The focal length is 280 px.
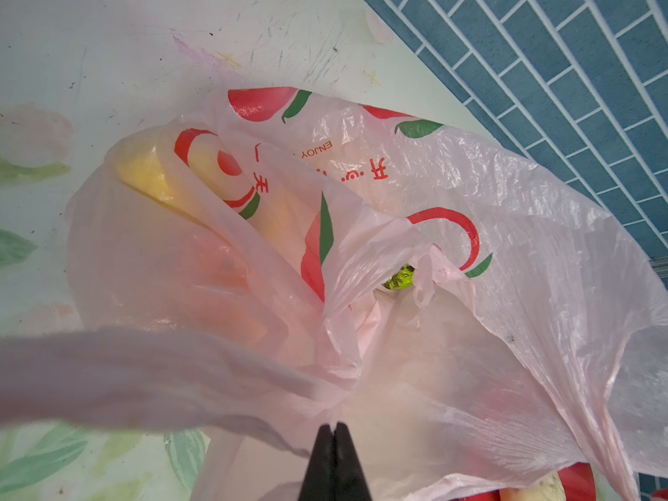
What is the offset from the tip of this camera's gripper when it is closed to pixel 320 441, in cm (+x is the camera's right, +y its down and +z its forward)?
(-0.2, -0.6, -1.1)

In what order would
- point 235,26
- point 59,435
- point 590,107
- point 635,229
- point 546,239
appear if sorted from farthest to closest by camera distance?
point 635,229, point 590,107, point 235,26, point 546,239, point 59,435

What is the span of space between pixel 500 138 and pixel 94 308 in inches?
26.86

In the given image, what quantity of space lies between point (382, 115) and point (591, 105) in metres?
0.500

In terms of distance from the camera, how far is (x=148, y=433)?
18.4 centimetres

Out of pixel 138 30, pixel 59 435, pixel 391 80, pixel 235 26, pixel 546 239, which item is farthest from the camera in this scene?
pixel 391 80

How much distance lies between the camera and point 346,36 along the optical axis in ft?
1.346

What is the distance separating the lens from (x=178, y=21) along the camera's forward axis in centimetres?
28.7

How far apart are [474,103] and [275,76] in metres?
0.400

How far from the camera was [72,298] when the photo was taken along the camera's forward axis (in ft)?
0.620

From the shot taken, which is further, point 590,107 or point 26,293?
point 590,107

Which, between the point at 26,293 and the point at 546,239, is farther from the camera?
the point at 546,239

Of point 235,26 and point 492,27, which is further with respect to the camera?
point 492,27

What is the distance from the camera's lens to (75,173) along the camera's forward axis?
21.0 centimetres

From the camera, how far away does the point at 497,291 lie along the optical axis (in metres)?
0.223

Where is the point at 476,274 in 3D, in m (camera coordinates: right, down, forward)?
(0.115, 0.020, 0.227)

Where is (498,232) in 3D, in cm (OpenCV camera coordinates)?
(12.9, -1.2, 22.3)

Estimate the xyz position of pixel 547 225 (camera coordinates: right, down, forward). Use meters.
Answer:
(0.165, -0.017, 0.221)

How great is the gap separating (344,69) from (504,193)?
10.79 inches

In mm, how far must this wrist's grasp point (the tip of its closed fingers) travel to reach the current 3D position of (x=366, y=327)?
201

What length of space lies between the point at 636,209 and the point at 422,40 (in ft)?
1.902

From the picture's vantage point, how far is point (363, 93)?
15.67 inches

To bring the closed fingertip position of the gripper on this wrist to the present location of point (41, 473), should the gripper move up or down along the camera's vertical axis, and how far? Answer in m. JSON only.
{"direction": "down", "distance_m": 0.068}

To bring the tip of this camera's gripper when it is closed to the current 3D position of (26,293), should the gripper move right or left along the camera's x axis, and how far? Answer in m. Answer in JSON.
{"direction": "left", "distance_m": 0.198}

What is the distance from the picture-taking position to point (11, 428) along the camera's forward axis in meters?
0.158

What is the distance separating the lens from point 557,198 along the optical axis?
22.6 centimetres

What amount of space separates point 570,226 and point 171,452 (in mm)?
337
